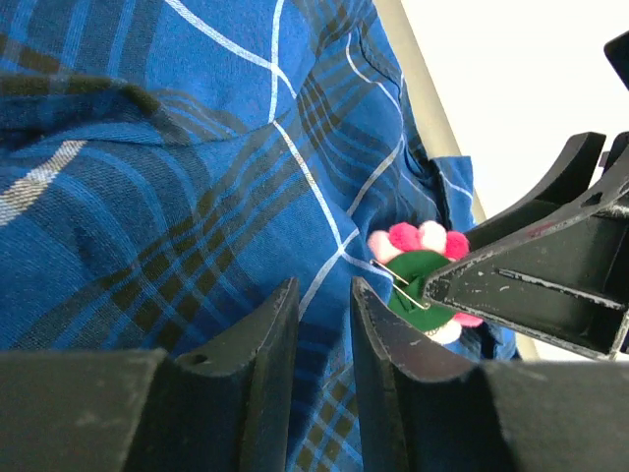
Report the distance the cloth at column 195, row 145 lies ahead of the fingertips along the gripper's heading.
0.007 meters
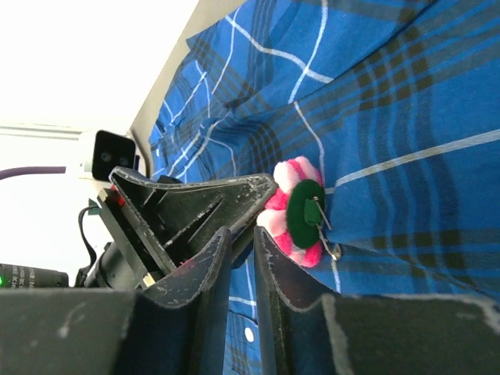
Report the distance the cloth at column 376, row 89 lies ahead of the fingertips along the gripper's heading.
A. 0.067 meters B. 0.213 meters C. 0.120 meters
A
